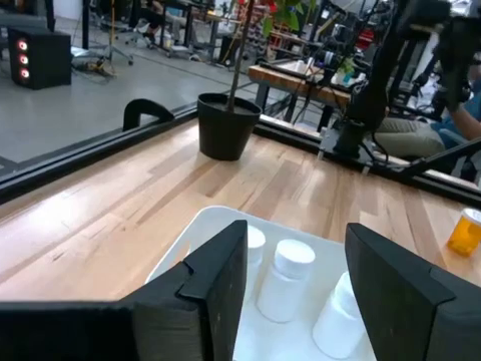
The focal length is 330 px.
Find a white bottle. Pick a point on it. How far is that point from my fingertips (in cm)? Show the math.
Where the fingertips would meet: pixel (302, 240), depth ≈ 11.0 cm
White bottle: pixel (284, 286), depth ≈ 29.5 cm
Forward = object depth - fingertip depth = 29.5 - 11.0 = 18.5 cm
Right of the fingertips ≈ 0.1 cm
Down from the fingertips ≈ 7.4 cm
Total distance = √(forward² + right² + down²) = √(18.5² + 0.1² + 7.4²) = 19.9 cm
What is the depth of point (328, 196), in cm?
58.3
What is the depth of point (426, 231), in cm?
55.5
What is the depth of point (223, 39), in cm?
519.4
